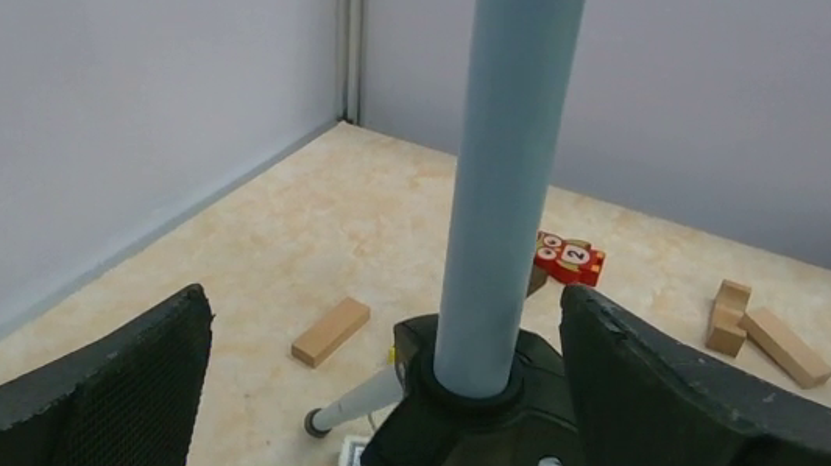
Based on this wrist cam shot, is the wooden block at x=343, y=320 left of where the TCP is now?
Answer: yes
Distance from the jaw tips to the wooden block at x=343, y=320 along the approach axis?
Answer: ~216 mm
